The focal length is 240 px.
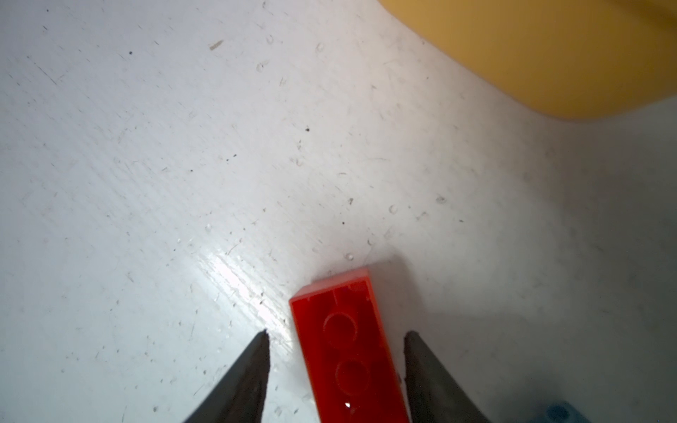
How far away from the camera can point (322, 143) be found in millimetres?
116

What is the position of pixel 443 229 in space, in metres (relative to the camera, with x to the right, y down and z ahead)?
(0.048, 0.009, 0.107)

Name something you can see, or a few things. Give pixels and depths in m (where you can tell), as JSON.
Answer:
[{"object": "white table", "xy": [146, 183], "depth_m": 0.125}, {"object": "blue brick", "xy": [561, 411]}, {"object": "yellow tub", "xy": [549, 55]}]

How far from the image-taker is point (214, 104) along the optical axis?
123mm

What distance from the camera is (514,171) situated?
0.344ft

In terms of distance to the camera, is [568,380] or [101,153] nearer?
[568,380]

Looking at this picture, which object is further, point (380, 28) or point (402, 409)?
point (380, 28)

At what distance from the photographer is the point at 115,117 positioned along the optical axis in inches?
5.12

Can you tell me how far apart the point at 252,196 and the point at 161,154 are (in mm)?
55

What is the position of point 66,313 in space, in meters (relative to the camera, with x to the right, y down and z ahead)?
(-0.145, 0.053, 0.127)

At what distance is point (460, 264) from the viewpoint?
0.347 ft

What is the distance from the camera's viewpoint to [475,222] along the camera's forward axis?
0.347 ft

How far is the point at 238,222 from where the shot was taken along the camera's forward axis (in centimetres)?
11.8

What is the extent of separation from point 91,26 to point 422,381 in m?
0.23

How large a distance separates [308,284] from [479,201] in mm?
85

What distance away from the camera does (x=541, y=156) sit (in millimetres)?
104

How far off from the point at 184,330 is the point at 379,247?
104 millimetres

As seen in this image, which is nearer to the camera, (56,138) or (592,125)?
(592,125)
